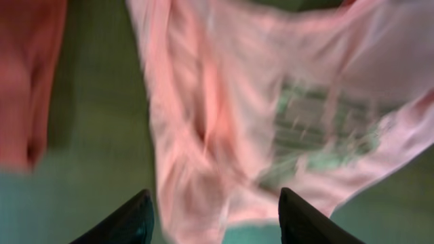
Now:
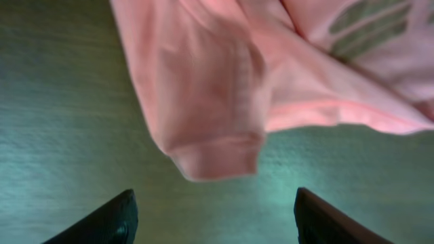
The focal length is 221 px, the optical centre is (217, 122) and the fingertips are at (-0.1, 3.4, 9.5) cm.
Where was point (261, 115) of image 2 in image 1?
[223, 221]
